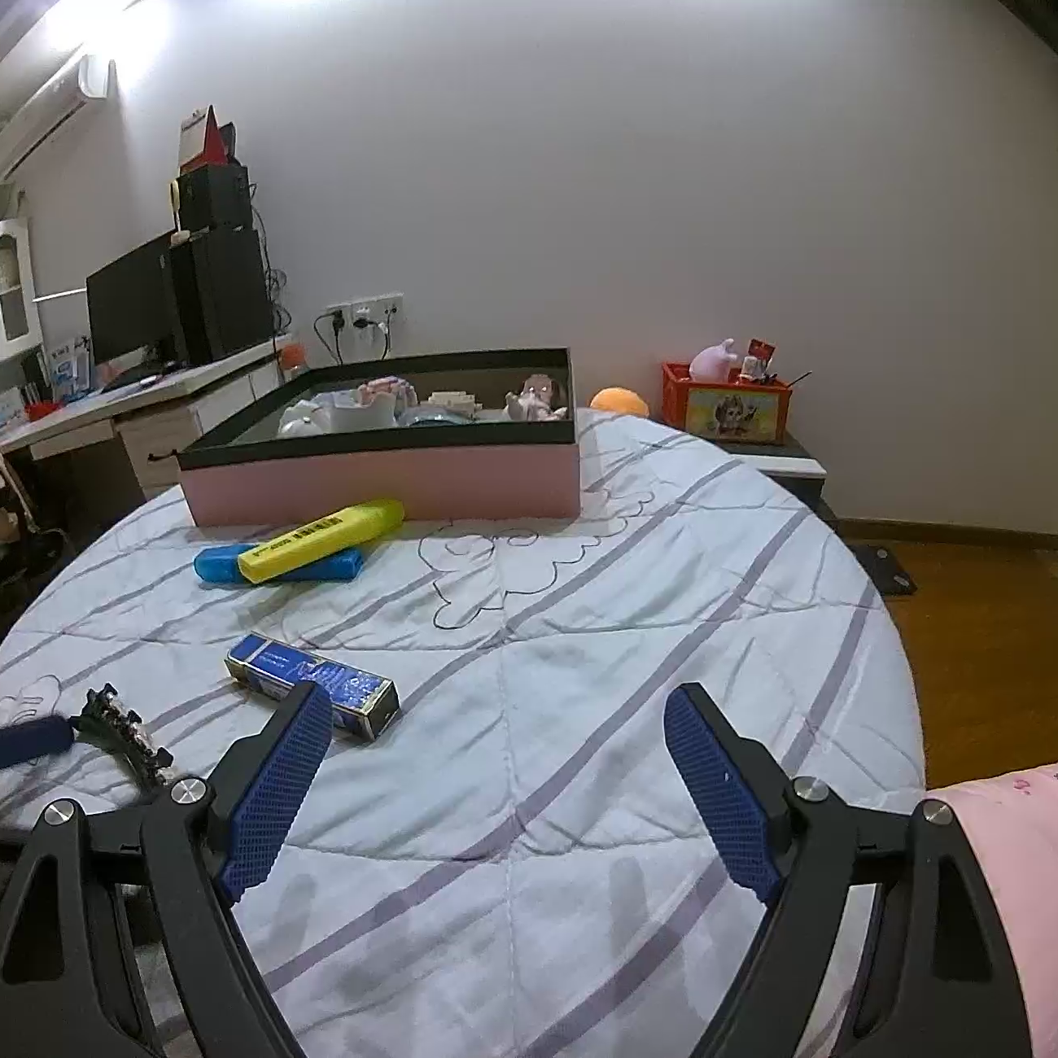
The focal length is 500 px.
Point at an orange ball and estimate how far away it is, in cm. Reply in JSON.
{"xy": [620, 400], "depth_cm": 111.4}
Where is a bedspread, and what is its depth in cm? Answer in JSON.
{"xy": [588, 619], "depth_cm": 21.2}
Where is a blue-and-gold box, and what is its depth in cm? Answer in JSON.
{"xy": [344, 688], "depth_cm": 17.6}
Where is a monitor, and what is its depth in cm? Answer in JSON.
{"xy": [132, 306], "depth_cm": 119.6}
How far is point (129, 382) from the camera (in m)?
1.261
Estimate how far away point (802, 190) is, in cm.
92.1
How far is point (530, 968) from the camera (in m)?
0.095
